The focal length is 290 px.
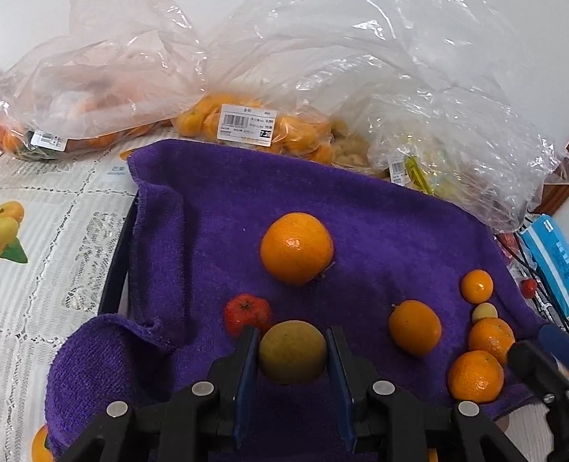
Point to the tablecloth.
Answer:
(17, 264)

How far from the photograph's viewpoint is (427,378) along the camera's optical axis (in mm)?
151

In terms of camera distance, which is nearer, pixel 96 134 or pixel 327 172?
pixel 96 134

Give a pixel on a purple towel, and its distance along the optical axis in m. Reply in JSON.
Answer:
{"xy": [212, 227], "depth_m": 0.190}

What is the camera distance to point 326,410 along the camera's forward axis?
0.409 feet

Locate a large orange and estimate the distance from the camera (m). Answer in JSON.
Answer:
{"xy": [296, 254], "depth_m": 0.153}

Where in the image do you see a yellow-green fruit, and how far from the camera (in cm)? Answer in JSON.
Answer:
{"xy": [292, 351], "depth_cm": 9.8}

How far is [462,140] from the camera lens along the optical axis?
0.229m

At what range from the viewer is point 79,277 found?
13.6 centimetres

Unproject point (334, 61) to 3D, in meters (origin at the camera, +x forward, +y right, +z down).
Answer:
(0.203, 0.040, -0.141)

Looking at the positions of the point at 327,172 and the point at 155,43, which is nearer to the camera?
the point at 155,43

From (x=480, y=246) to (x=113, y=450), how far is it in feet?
1.097

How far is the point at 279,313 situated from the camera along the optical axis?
6.24 inches

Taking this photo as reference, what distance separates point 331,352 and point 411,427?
0.046 meters

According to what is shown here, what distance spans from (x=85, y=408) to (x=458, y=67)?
12.58 inches

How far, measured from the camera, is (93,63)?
14.3 cm

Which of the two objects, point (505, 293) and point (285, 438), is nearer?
point (285, 438)

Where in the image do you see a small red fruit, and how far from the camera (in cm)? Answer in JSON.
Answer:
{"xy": [245, 313], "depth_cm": 13.1}

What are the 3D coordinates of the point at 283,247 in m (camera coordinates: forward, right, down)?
(0.153, -0.001, 0.009)

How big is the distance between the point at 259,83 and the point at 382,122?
118 millimetres

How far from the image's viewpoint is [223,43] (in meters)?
0.149

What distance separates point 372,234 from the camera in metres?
0.239
